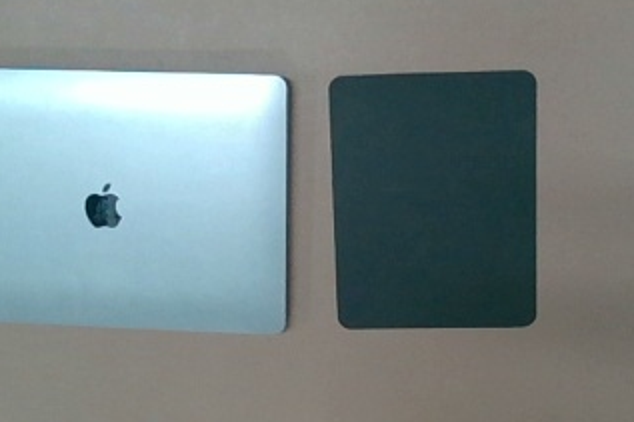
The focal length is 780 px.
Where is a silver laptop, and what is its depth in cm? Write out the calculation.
Position in the image: (95, 199)
Opposite edges: (98, 325), (104, 73)
Size in the image = √((104 - 98)² + (325 - 73)²) = 252 px
Physical size ≈ 20.9 cm
Depth = focal length · physical size / size in the image = 780 · 20.9 / 252 = 64.7 cm
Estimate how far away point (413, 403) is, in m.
0.657
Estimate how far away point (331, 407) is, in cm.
66.0
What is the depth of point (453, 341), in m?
0.647
